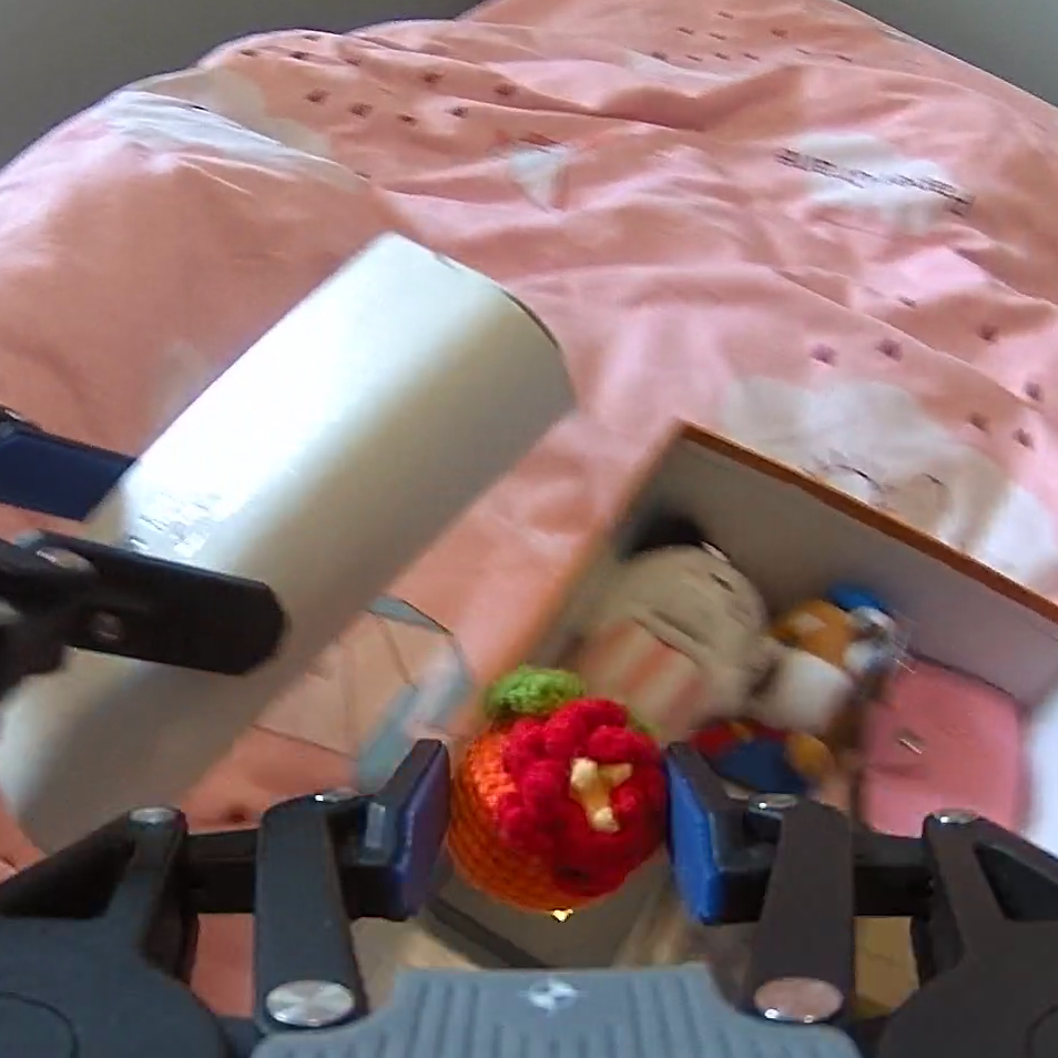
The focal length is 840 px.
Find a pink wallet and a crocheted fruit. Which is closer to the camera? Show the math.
Pink wallet: pixel (944, 736), depth ~ 32.9 cm
Crocheted fruit: pixel (561, 791), depth ~ 12.9 cm
Depths: 12.9 < 32.9
Closer: crocheted fruit
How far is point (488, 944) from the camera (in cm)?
28.8
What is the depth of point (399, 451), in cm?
16.5
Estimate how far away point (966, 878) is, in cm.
7.3
